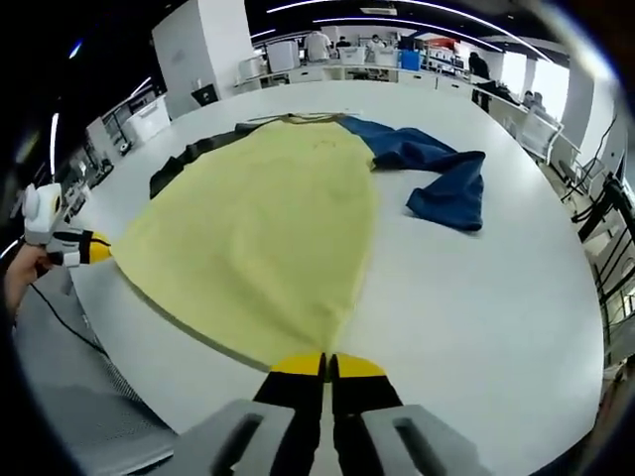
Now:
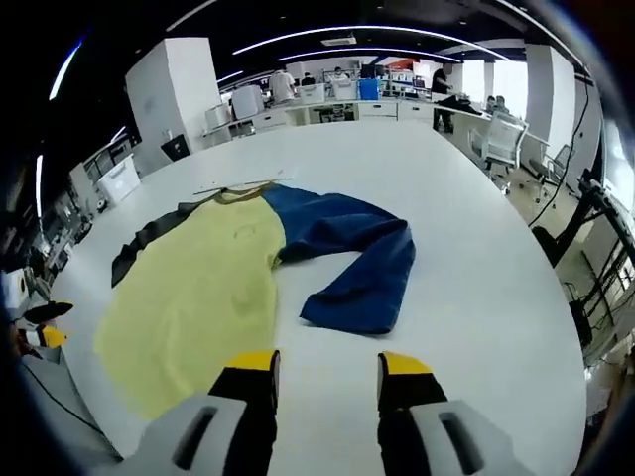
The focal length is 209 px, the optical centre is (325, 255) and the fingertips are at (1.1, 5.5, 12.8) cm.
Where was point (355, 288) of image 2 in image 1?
[447, 194]
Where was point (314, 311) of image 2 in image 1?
[417, 203]
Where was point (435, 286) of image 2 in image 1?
[501, 210]
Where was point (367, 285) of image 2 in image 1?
[455, 194]
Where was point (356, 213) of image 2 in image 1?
[431, 145]
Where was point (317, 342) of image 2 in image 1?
[422, 229]
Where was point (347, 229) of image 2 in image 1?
[428, 154]
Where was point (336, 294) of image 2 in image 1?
[434, 194]
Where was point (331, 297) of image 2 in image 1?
[430, 195]
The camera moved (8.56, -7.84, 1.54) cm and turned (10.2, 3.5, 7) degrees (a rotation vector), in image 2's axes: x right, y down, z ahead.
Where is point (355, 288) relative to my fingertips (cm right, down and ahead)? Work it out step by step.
In image 1: (447, 194)
Lens distortion: too large to triangulate
Estimated depth ≈ 20.0 cm
Right of the camera = (x - centre x) * depth / focal length = (355 - 325) * 20.0 / 209 = 2.9 cm
Down from the camera = (y - centre y) * depth / focal length = (288 - 255) * 20.0 / 209 = 3.2 cm
From the fingertips = (right, down, depth) - fingertips = (2.9, 3.2, 20.0) - (1.1, 5.5, 12.8) = (1.8, -2.3, 7.2) cm
Between the fingers? no
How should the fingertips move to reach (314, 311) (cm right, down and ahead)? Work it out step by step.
In image 1: (417, 203)
Lens distortion: too large to triangulate
Estimated depth ≈ 18.9 cm
Right of the camera ≈ -1.1 cm
Down from the camera ≈ 5.2 cm
From the fingertips = (right, down, depth) - fingertips = (-1.1, 5.2, 18.9) - (1.1, 5.5, 12.8) = (-2.2, -0.3, 6.1) cm
Between the fingers? no
